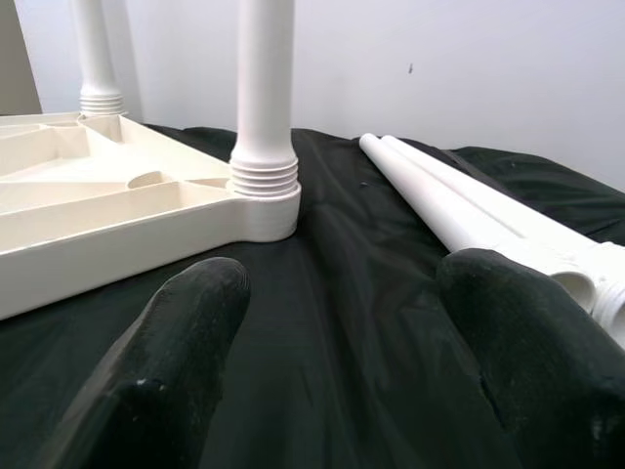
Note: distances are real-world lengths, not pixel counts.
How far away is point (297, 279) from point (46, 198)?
19.8cm

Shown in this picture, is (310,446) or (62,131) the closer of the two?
(310,446)

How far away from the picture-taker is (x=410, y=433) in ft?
0.493

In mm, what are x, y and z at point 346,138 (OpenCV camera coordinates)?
(52, -135, 592)

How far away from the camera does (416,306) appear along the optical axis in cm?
21.7

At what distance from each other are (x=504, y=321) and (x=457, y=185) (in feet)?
0.874

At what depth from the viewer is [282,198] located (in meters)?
0.280

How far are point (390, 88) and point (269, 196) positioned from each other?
36.7 centimetres

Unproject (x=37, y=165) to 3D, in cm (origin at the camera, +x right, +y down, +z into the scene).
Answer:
(-27.3, -6.2, 39.1)

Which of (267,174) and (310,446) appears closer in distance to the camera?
(310,446)

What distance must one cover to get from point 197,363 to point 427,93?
0.567m

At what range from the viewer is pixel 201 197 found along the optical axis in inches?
11.40

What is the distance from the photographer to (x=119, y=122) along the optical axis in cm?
48.5

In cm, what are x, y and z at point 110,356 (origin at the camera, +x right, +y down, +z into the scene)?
(-3.1, 2.0, 6.1)

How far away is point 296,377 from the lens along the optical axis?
17.6 cm

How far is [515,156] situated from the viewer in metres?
0.540

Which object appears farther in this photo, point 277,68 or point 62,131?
point 62,131

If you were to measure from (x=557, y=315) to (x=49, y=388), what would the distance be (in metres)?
0.196

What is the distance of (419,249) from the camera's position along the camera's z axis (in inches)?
10.90

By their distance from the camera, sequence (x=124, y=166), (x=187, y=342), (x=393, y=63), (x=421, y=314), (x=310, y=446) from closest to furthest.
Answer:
(x=187, y=342) < (x=310, y=446) < (x=421, y=314) < (x=124, y=166) < (x=393, y=63)

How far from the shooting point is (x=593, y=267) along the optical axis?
18.4 cm

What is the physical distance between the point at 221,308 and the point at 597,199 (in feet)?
1.451

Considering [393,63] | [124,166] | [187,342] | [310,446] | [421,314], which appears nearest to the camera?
[187,342]
